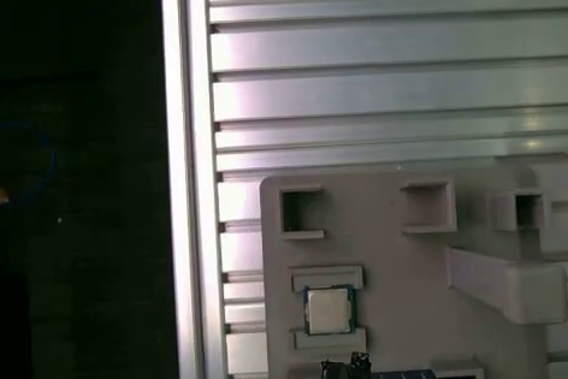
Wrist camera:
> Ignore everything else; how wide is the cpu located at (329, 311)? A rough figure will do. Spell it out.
four centimetres
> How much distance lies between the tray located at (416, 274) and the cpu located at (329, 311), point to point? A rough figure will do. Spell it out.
seven centimetres
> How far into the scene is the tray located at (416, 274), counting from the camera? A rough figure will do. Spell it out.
thirty-seven centimetres
